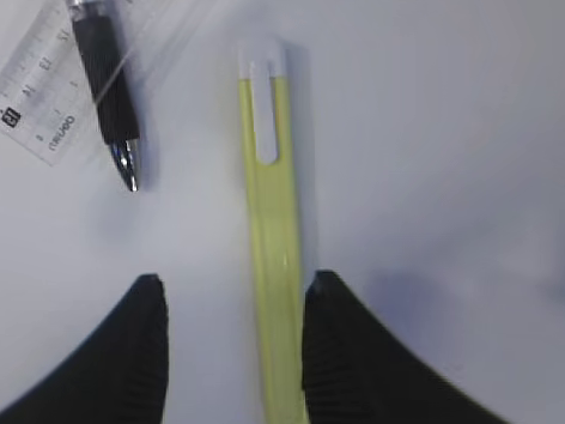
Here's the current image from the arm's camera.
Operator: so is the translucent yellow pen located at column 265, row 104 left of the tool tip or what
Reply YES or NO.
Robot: NO
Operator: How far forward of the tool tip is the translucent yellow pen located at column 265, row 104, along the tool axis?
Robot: 0.062 metres
